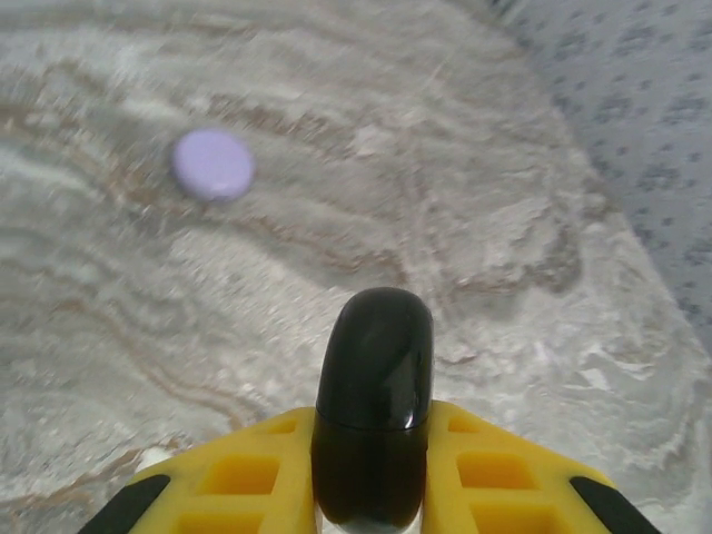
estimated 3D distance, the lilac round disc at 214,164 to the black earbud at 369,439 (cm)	23.9
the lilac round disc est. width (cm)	4.9
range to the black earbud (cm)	6.7
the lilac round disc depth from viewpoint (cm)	26.9
